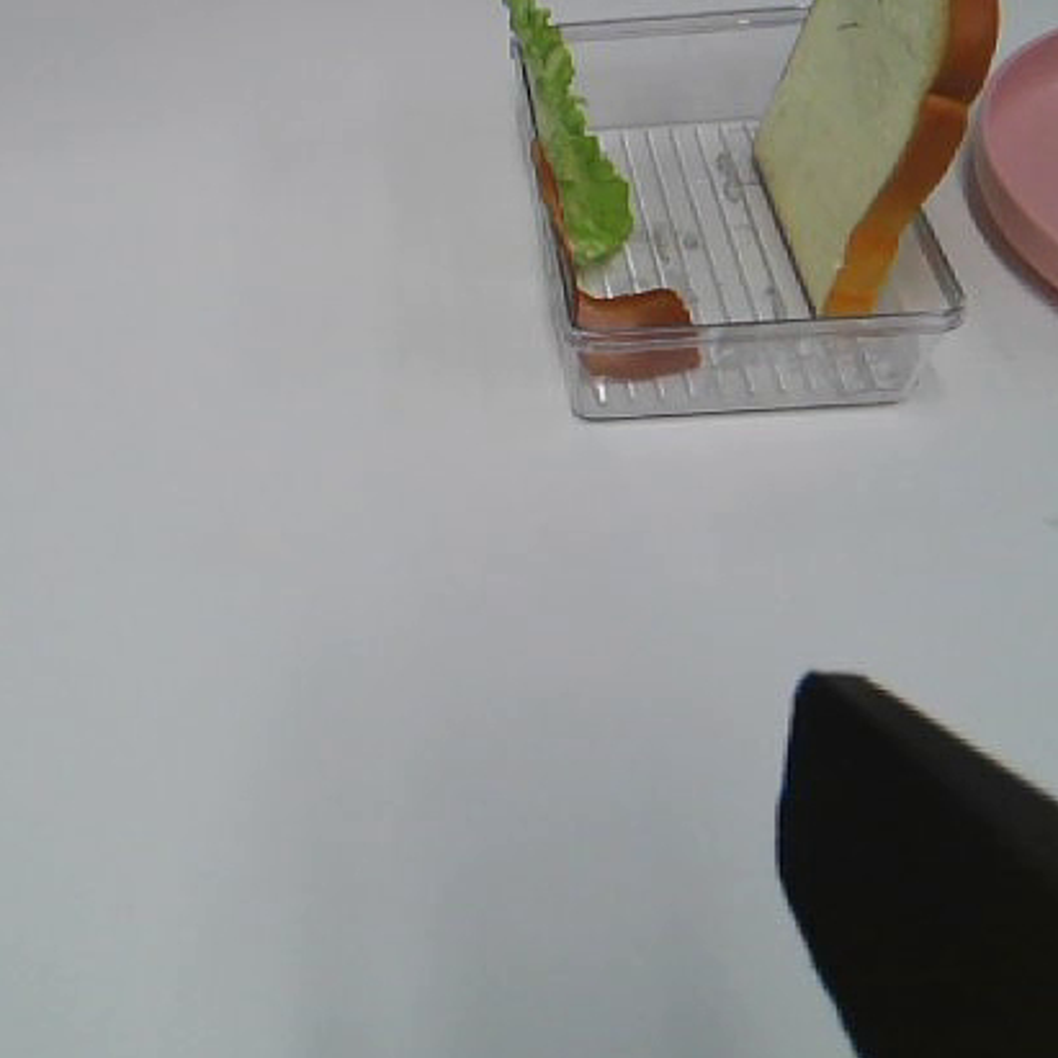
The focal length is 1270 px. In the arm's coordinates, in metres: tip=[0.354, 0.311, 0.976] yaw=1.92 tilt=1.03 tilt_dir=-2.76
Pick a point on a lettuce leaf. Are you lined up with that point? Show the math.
Lettuce leaf: pixel (595, 196)
Going straight down, the gripper lands: below the picture
Error right in the picture ~ 0.089 m
Error up in the picture ~ 0.342 m
Picture right, in the arm's axes = (cos(yaw), sin(yaw)) = (cos(1.92), sin(1.92)) = (-0.342, 0.940)
Picture up, in the arm's axes = (-sin(yaw), cos(yaw)) = (-0.940, -0.342)
Move = error right * picture right + error up * picture up = 0.089 * (-0.342, 0.940) + 0.342 * (-0.940, -0.342) = (-0.352, -0.033) m
Goal = tip + move = (0.354, 0.311) + (-0.352, -0.033) = (0.002, 0.278) m
Length of the move = sqrt((-0.352)**2 + (-0.033)**2) = 0.354 m
Lined up (within 0.02 m)? 0.354 >= 0.02, so no
